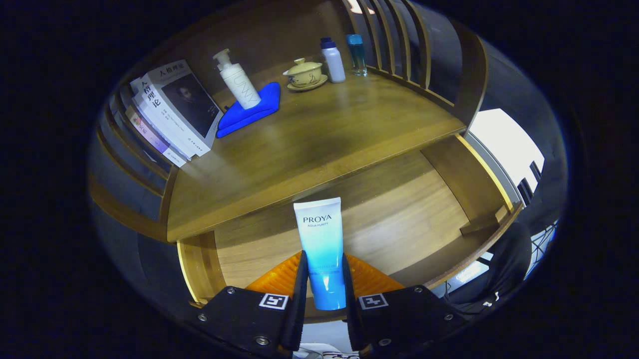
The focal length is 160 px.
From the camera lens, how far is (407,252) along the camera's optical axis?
0.21 m

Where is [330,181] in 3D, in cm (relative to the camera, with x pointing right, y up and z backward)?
(0.7, 0.6, -16.3)

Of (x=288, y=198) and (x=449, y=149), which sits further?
(x=449, y=149)

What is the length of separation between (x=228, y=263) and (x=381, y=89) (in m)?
0.48

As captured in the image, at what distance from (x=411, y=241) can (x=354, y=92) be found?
0.30 m

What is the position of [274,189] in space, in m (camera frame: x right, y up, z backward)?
(-0.053, -0.004, -0.171)

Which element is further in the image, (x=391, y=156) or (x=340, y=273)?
(x=391, y=156)

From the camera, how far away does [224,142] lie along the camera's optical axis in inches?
9.83

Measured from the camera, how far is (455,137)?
6.57 inches

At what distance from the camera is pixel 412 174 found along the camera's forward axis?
265 mm

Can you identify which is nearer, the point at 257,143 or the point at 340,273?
the point at 340,273

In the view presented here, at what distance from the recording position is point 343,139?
18.7 cm

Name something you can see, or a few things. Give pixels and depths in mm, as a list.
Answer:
- blue cloth [250,110]: 247 mm
- open drawer [399,224]: 232 mm
- counter [319,134]: 200 mm
- blue tube [322,249]: 128 mm

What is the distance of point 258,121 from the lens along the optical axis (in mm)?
254

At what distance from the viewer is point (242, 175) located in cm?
19.4

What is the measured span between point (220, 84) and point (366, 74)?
14.03 inches

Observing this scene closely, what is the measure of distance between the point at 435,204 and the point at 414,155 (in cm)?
11.7

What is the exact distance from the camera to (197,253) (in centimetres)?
20.8
